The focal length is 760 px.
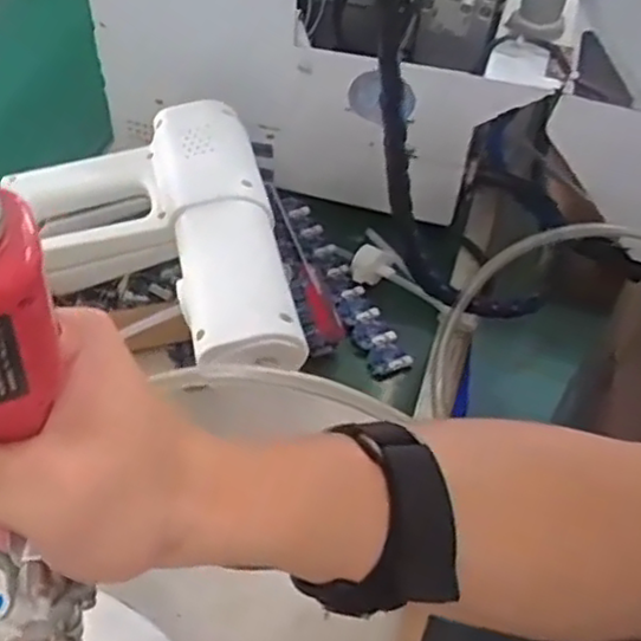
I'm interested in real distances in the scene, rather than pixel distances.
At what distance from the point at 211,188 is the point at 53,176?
127mm

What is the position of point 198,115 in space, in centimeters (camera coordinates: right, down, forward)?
(-8.7, -14.6, 52.0)

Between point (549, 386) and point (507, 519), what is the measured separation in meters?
1.125

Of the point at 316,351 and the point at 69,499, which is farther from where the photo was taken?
the point at 316,351

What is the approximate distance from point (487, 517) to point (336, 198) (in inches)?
13.71

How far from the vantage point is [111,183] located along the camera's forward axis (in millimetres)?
524

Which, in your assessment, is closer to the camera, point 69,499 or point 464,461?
point 69,499

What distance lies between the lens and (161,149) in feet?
1.685

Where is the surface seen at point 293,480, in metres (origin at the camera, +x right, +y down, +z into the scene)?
(-0.011, 0.055, 0.277)

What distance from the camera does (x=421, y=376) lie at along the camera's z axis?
0.561m

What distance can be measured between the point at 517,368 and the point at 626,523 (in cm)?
109.8

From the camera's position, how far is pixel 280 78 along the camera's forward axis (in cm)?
55.7

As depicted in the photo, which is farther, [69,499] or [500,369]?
[500,369]

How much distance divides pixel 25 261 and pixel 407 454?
182mm

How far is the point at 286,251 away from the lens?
0.604 metres

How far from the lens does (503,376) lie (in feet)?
4.687

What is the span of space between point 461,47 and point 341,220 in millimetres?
165

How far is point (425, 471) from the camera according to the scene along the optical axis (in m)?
0.306

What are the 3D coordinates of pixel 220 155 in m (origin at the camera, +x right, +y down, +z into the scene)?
(-0.068, -0.112, 0.502)

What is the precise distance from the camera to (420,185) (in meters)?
0.599

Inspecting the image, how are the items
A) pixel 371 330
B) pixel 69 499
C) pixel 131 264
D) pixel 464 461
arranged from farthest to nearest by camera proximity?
pixel 371 330 > pixel 131 264 > pixel 464 461 > pixel 69 499

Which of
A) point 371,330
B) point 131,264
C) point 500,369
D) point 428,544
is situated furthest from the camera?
point 500,369

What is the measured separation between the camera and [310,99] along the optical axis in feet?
1.855
